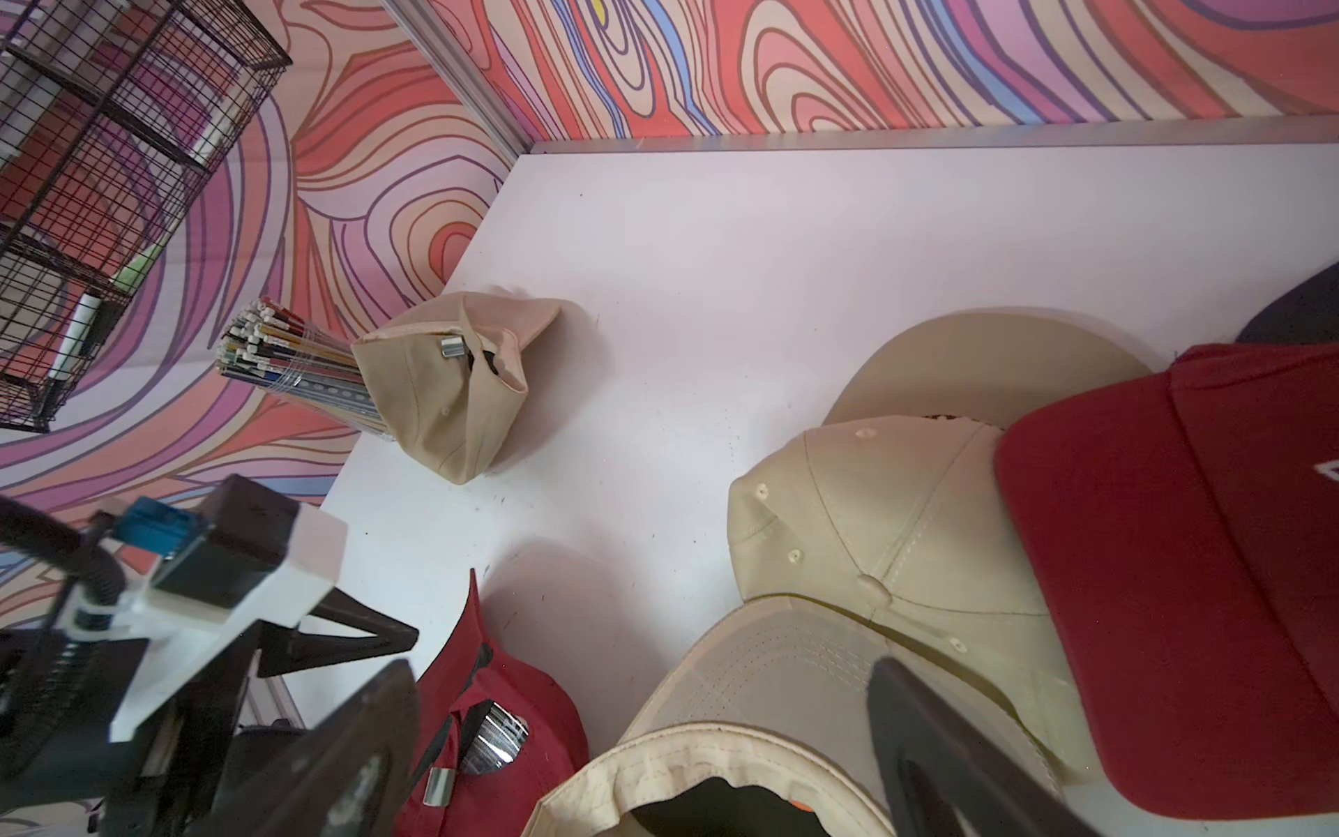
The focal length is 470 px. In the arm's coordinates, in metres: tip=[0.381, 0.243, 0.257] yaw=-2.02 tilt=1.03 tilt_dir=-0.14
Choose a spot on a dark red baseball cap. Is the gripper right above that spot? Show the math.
Dark red baseball cap: pixel (1169, 480)
Going straight down, the gripper lands at: (814, 687)
Gap right in the picture ≈ 0.160 m
Gap up in the picture ≈ 0.073 m
Picture right, in the arm's axes = (cos(yaw), sin(yaw)) = (cos(-2.02), sin(-2.02)) = (-0.434, -0.901)
Picture up, in the arm's axes = (-sin(yaw), cos(yaw)) = (0.901, -0.434)
Move = gap right · picture right + gap up · picture up = 0.160 · (-0.434, -0.901) + 0.073 · (0.901, -0.434) = (-0.004, -0.176) m
New position = tip + move = (0.381, 0.243) + (-0.004, -0.176) = (0.377, 0.067) m
Length of the move = √((-0.004)² + (-0.176)²) = 0.176 m
Lined up (within 0.02 m)? 0.176 ≥ 0.02, so no
